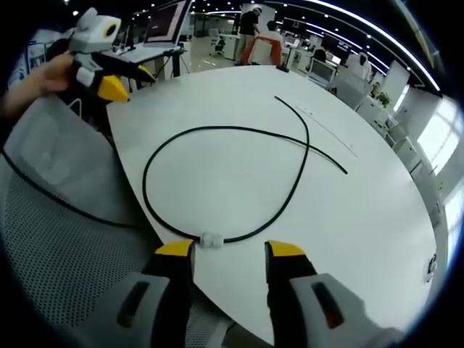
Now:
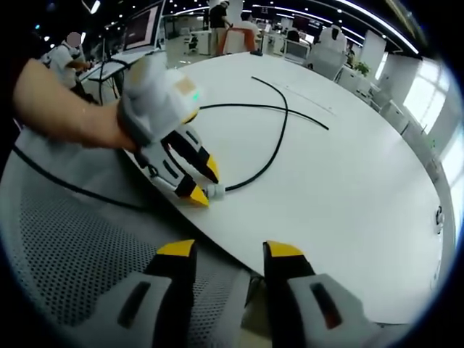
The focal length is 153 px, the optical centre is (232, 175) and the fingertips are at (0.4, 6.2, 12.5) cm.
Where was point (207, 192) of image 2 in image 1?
[203, 241]
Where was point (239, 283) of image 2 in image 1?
[219, 329]
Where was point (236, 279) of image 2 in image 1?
[217, 326]
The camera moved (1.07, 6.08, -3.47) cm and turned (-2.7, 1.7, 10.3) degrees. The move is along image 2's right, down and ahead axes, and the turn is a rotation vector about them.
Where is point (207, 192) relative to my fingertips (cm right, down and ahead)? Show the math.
In image 1: (203, 241)
Lens distortion: too large to triangulate
Depth by eye ≈ 23.8 cm
Right of the camera = (x - centre x) · depth / focal length = (207 - 232) · 23.8 / 153 = -3.9 cm
Down from the camera = (y - centre y) · depth / focal length = (192 - 175) · 23.8 / 153 = 2.6 cm
From the fingertips = (right, down, depth) - fingertips = (-3.9, 2.6, 23.8) - (0.4, 6.2, 12.5) = (-4.3, -3.6, 11.3) cm
Between the fingers? no
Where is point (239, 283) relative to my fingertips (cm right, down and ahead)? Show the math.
In image 1: (219, 329)
Lens distortion: too large to triangulate
Depth by eye ≈ 15.5 cm
Right of the camera ≈ 0.9 cm
Down from the camera ≈ 13.3 cm
From the fingertips = (right, down, depth) - fingertips = (0.9, 13.3, 15.5) - (0.4, 6.2, 12.5) = (0.5, 7.1, 3.0) cm
Between the fingers? no
